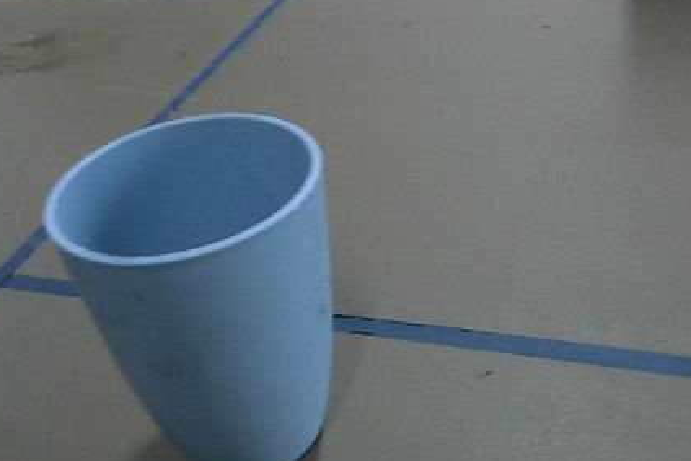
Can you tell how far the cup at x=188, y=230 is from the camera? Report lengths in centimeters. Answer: 26.0cm
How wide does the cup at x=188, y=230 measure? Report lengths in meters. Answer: 0.069m
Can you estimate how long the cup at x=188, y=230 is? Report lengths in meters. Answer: 0.118m
